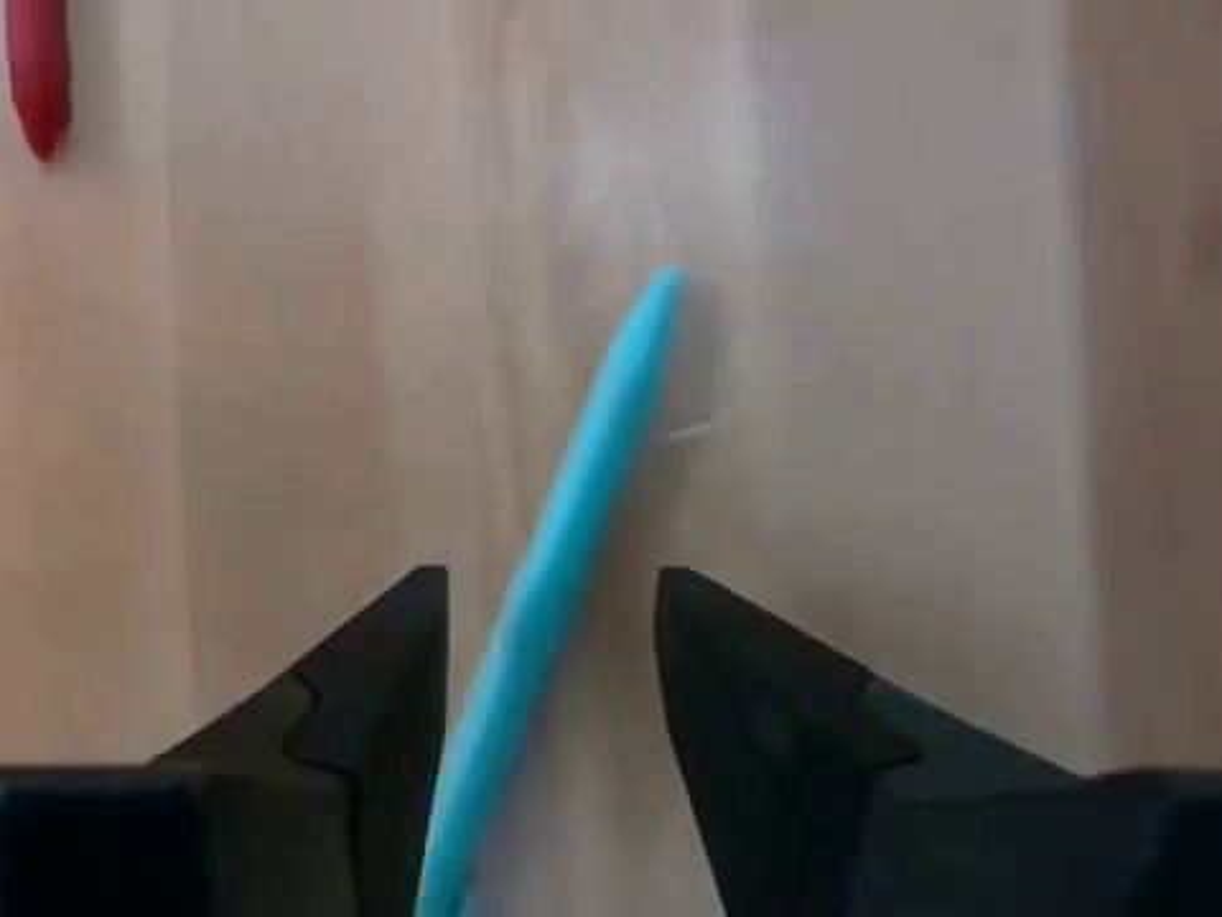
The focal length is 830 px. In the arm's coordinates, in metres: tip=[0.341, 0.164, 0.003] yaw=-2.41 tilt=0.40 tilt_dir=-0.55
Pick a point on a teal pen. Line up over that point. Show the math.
Teal pen: at (568, 546)
Where the gripper would land: (570, 601)
Error right in the picture ≈ 0.000 m
Error up in the picture ≈ 0.008 m
Picture right, in the arm's axes = (cos(yaw), sin(yaw)) = (cos(-2.41), sin(-2.41)) = (-0.744, -0.668)
Picture up, in the arm's axes = (-sin(yaw), cos(yaw)) = (0.668, -0.744)
Move = error right * picture right + error up * picture up = 0.000 * (-0.744, -0.668) + 0.008 * (0.668, -0.744) = (0.005, -0.006) m
New position = tip + move = (0.341, 0.164) + (0.005, -0.006) = (0.346, 0.158) m
Length of the move = sqrt(0.005^2 + (-0.006)^2) = 0.008 m
Lined up before the move (within 0.02 m)? 0.008 < 0.02, so yes
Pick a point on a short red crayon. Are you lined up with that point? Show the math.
Short red crayon: at (42, 75)
Where the gripper would land: (570, 601)
Error right in the picture ≈ -0.081 m
Error up in the picture ≈ 0.081 m
Picture right, in the arm's axes = (cos(yaw), sin(yaw)) = (cos(-2.41), sin(-2.41)) = (-0.744, -0.668)
Picture up, in the arm's axes = (-sin(yaw), cos(yaw)) = (0.668, -0.744)
Move = error right * picture right + error up * picture up = -0.081 * (-0.744, -0.668) + 0.081 * (0.668, -0.744) = (0.114, -0.006) m
New position = tip + move = (0.341, 0.164) + (0.114, -0.006) = (0.455, 0.158) m
Length of the move = sqrt(0.114^2 + (-0.006)^2) = 0.114 m
Lined up (within 0.02 m)? 0.114 >= 0.02, so no
